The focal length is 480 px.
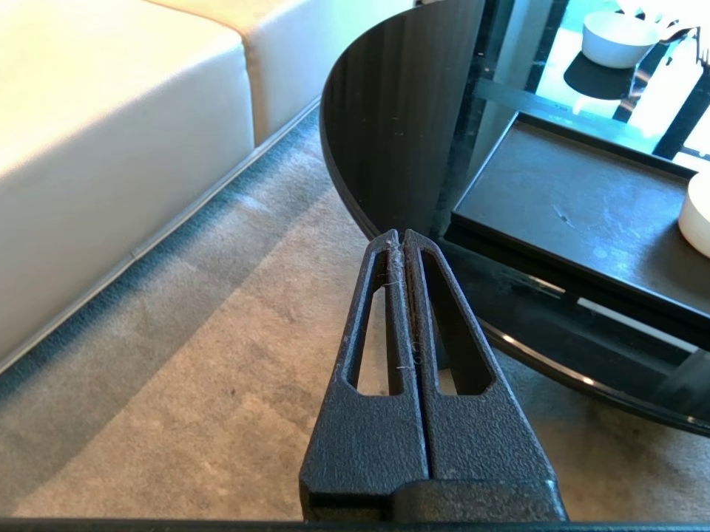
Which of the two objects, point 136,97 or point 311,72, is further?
point 311,72

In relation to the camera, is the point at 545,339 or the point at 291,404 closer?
the point at 545,339

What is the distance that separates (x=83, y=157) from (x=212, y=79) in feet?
0.964

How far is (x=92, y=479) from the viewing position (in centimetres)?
75.5

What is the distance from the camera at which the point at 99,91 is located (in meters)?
0.725

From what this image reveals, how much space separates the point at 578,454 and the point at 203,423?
0.640 meters

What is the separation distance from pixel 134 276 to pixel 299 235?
369 millimetres

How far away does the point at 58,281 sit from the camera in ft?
2.480

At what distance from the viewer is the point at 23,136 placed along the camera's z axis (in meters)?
0.643

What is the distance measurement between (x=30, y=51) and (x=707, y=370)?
101.1cm

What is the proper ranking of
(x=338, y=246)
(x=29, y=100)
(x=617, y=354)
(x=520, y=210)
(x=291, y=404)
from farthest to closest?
(x=338, y=246)
(x=291, y=404)
(x=29, y=100)
(x=520, y=210)
(x=617, y=354)

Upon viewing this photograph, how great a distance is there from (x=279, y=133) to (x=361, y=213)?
72.9cm

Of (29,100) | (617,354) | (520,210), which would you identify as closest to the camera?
(617,354)

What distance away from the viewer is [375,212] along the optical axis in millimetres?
540

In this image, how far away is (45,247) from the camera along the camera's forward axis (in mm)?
706

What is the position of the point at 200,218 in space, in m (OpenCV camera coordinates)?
(-0.371, -0.112, 1.173)

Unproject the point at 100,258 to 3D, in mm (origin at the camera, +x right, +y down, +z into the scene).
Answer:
(-427, -12, 815)

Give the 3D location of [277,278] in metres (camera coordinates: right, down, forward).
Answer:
(-0.166, 0.031, 1.048)

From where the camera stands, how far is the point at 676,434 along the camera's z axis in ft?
2.742

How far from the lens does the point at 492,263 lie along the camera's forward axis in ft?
1.635

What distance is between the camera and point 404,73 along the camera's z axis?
0.755 m

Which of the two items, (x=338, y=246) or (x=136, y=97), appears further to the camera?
(x=338, y=246)

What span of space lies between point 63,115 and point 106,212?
0.534ft
